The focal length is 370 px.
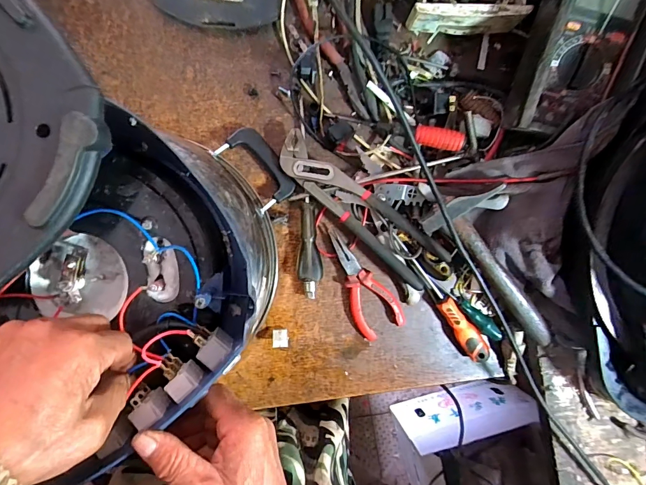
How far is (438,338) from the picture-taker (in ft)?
1.636

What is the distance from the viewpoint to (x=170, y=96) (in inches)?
17.88

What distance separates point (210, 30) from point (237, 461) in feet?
1.533

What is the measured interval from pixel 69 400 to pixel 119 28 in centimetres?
44.1

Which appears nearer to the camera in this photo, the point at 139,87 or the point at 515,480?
the point at 139,87

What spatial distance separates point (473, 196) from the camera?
42.6cm

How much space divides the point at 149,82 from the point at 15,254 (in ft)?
0.996

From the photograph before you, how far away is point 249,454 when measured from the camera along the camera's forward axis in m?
0.254

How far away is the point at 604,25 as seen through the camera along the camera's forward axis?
16.12 inches

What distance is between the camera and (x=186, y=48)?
453mm

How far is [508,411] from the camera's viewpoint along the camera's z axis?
3.920 feet

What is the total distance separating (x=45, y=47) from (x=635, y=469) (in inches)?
29.82

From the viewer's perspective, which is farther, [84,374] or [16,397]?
[84,374]

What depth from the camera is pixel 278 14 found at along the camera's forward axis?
1.500 feet

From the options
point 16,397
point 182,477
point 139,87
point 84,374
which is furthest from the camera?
point 139,87

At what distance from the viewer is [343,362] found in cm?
49.1

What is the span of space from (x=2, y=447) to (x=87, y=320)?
9.1cm

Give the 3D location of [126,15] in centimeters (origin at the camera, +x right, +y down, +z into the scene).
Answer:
(-24.5, -28.1, 44.3)

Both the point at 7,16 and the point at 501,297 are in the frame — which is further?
the point at 501,297

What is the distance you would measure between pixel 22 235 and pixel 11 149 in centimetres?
5.9

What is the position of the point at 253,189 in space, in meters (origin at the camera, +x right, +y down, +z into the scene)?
(-0.088, -0.066, 0.458)

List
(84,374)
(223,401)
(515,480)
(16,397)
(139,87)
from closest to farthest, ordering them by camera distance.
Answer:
(16,397) < (84,374) < (223,401) < (139,87) < (515,480)

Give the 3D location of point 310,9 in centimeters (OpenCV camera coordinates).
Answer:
(-1.7, -28.3, 45.1)
